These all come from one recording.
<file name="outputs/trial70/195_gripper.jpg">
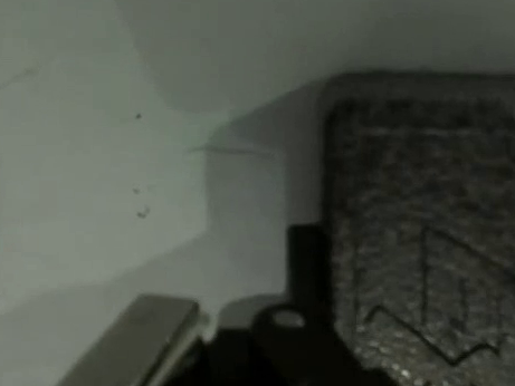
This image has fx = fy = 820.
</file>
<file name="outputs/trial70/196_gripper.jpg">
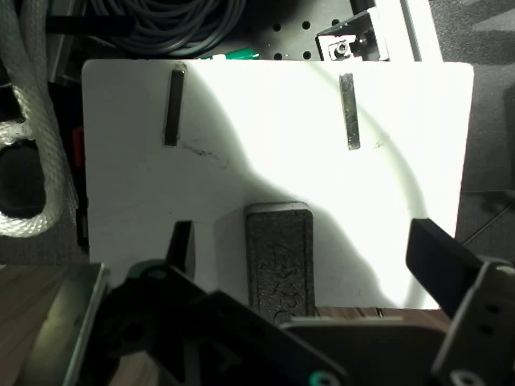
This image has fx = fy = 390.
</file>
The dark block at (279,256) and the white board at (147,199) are 117 millimeters apart.
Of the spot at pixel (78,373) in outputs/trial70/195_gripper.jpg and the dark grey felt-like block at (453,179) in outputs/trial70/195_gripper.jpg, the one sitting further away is the dark grey felt-like block at (453,179) in outputs/trial70/195_gripper.jpg.
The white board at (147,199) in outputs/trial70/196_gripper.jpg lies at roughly 317 millimeters from the camera.
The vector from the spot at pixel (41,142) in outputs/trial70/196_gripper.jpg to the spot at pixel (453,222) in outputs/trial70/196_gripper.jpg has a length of 336 millimeters.
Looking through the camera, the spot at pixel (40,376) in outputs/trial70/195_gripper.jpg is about 202 millimeters away.
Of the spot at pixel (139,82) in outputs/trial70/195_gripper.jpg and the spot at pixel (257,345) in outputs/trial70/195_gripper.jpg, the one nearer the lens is the spot at pixel (257,345) in outputs/trial70/195_gripper.jpg.
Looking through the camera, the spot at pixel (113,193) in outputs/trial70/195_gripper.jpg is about 187 millimeters away.
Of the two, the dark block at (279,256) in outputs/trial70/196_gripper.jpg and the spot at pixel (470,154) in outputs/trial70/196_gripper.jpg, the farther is the spot at pixel (470,154) in outputs/trial70/196_gripper.jpg.
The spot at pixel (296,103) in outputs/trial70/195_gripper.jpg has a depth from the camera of 176 millimeters.
